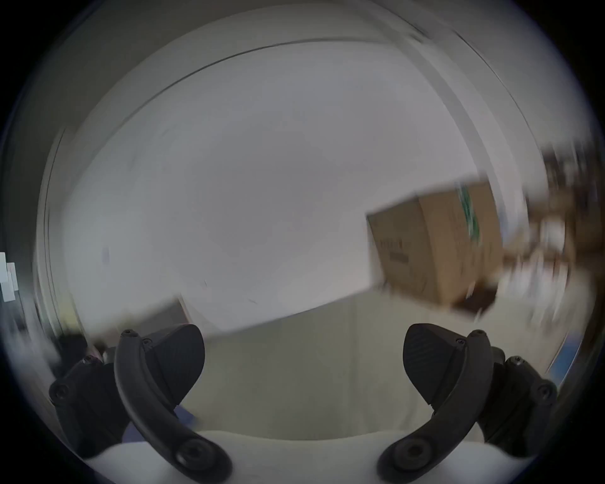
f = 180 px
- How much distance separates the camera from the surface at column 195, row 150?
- I'd estimate 122.8 centimeters.
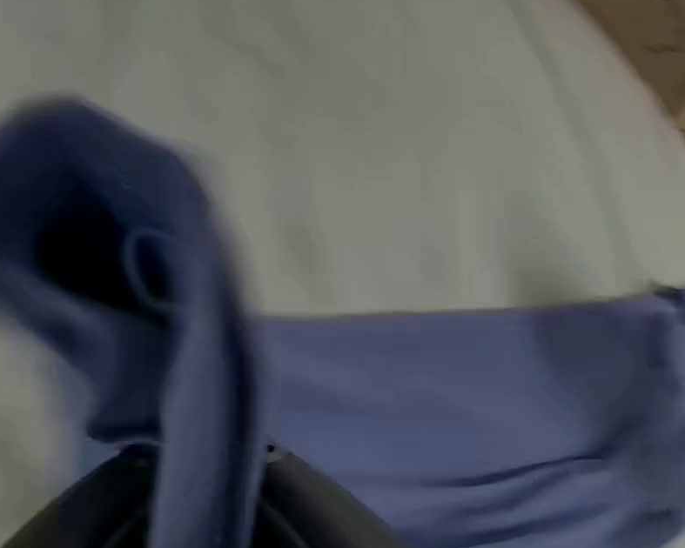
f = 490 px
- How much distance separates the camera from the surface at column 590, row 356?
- I'd estimate 33.9 centimeters.
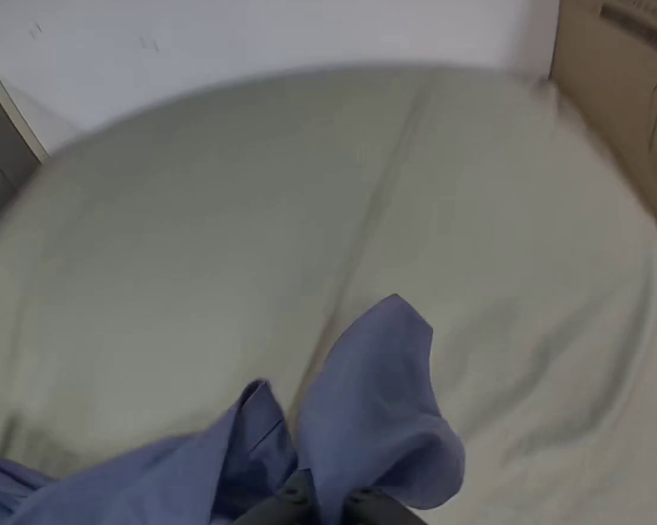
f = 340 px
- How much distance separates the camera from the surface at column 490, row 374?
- I'd estimate 21.8 centimeters.
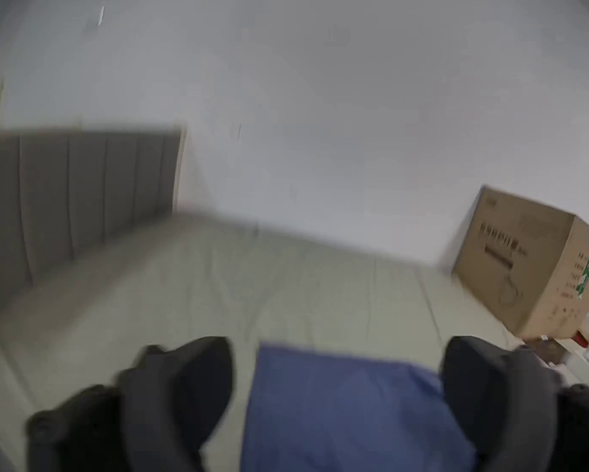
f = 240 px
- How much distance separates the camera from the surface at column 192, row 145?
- I'd estimate 108.5 centimeters.
